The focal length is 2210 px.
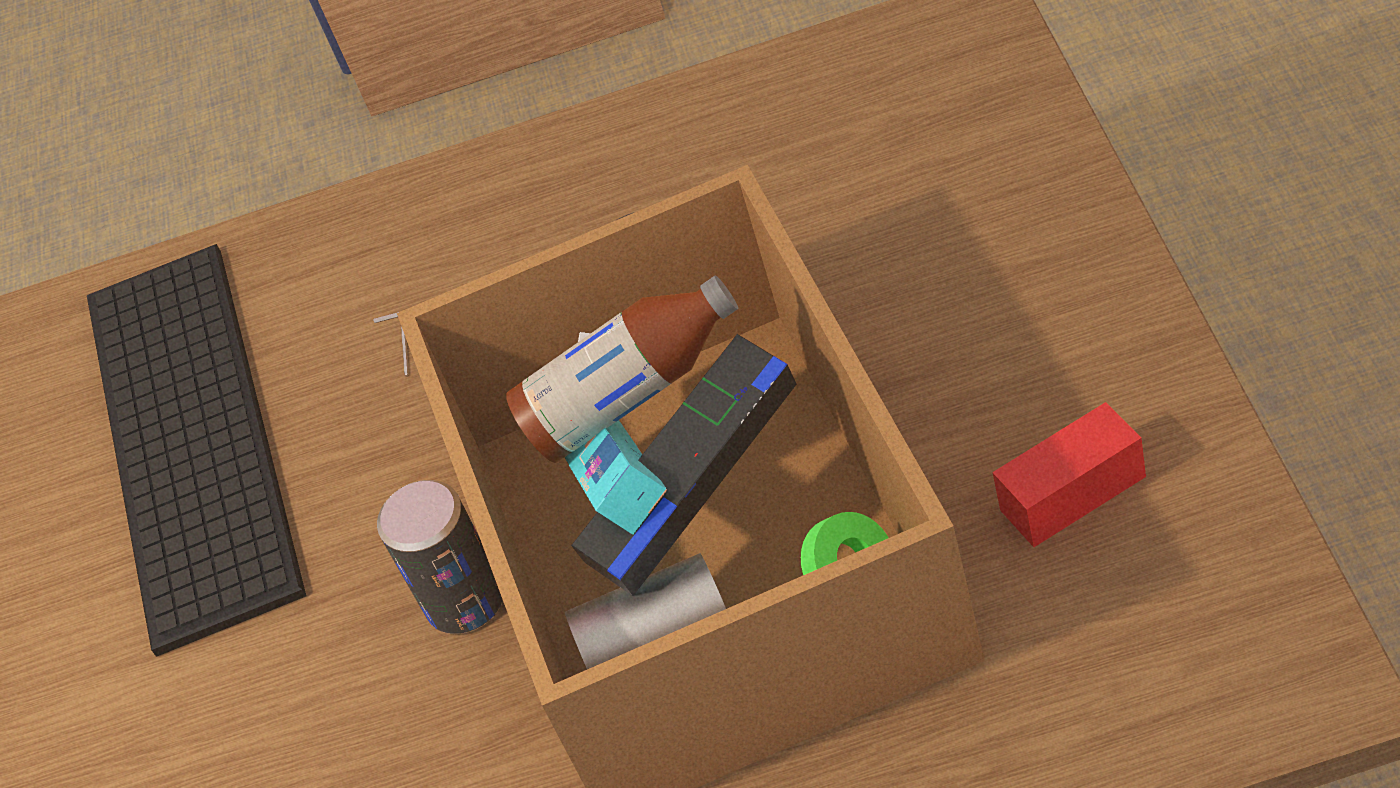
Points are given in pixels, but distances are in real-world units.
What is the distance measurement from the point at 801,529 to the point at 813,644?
0.207m

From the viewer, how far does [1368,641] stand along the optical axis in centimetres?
155.1

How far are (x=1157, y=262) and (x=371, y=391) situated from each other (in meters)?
0.678

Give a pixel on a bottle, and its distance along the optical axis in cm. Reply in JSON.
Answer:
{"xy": [616, 368], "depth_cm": 160.7}

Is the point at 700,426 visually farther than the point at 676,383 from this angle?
No

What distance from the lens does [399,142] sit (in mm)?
3135

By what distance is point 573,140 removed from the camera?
2.066m

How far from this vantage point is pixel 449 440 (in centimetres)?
163.3

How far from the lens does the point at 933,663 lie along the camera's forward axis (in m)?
1.590

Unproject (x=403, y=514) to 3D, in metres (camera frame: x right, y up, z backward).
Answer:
(-0.223, -0.091, -1.661)

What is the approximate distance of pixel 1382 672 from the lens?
1.534 meters

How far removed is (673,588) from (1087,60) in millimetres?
1552

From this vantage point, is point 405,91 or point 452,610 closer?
point 452,610

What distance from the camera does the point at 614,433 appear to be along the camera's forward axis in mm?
1643

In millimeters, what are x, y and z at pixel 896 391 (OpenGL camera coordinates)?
(159, 2, -1789)

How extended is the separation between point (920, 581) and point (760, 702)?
0.144 meters

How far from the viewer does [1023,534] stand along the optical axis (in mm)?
1670

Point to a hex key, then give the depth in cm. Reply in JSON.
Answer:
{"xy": [403, 341], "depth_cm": 194.4}

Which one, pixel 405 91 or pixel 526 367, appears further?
pixel 405 91
